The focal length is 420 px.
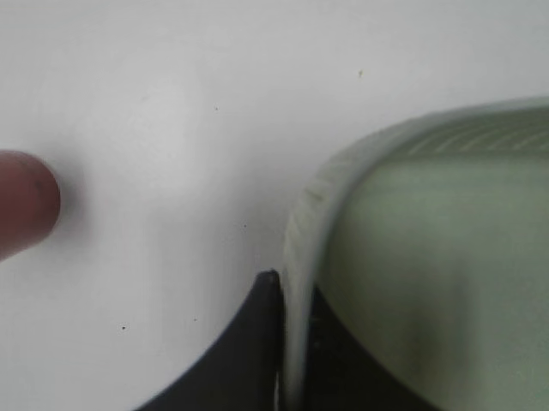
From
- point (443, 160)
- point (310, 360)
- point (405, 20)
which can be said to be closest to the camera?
point (310, 360)

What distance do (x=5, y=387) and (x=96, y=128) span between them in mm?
160

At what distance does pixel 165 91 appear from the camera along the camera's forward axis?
24.1 cm

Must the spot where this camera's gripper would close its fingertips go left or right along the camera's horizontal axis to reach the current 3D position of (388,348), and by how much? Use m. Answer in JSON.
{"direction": "right", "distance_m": 0.050}

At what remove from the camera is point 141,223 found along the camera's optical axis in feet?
0.805

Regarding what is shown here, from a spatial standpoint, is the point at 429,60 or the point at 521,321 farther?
the point at 429,60

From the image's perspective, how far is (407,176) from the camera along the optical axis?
19.6cm

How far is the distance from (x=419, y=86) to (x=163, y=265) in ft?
0.595

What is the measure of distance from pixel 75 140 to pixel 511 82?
25.1cm

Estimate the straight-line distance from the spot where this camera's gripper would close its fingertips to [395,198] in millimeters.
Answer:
97

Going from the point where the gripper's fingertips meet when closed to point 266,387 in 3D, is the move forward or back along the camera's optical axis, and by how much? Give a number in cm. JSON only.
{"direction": "back", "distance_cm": 5.3}

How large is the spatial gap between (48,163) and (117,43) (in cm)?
7.8

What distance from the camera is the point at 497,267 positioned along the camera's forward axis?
0.662ft

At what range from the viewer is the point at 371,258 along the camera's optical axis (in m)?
0.196

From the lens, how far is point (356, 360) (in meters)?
0.076

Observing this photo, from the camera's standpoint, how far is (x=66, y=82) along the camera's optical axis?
0.781ft

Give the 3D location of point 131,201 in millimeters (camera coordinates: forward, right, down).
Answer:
(244, -84, 5)

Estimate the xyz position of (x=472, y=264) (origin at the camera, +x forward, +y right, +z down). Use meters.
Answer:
(0.201, 0.092, 0.033)

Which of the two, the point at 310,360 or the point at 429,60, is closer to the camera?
the point at 310,360

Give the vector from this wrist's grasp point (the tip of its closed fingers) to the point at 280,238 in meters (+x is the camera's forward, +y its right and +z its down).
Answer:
(0.129, 0.000, -0.006)

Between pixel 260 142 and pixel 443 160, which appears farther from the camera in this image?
pixel 260 142

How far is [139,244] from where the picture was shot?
24.6cm

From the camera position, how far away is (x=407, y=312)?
19.9 centimetres

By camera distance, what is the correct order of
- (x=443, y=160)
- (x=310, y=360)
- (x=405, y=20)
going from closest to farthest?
1. (x=310, y=360)
2. (x=443, y=160)
3. (x=405, y=20)

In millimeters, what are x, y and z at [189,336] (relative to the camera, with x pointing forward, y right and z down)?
(251, -52, 85)

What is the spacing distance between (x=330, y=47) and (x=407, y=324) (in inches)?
6.08

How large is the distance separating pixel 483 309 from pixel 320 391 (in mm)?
167
